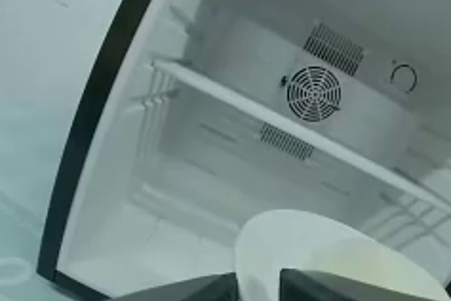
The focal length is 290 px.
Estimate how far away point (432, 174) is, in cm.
34.8
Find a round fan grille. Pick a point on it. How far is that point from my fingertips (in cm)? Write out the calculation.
Where the fingertips would meet: pixel (288, 260), depth ~ 11.0 cm
Round fan grille: pixel (314, 94), depth ~ 41.0 cm
Forward = object depth - fingertip depth = 41.0 - 11.0 = 30.0 cm
Right of the fingertips ~ 5.8 cm
Down from the fingertips ~ -10.3 cm
Distance = sqrt(forward**2 + right**2 + down**2) = sqrt(30.0**2 + 5.8**2 + (-10.3)**2) = 32.2 cm
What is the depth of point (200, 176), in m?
0.42
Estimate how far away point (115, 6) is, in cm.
71.0
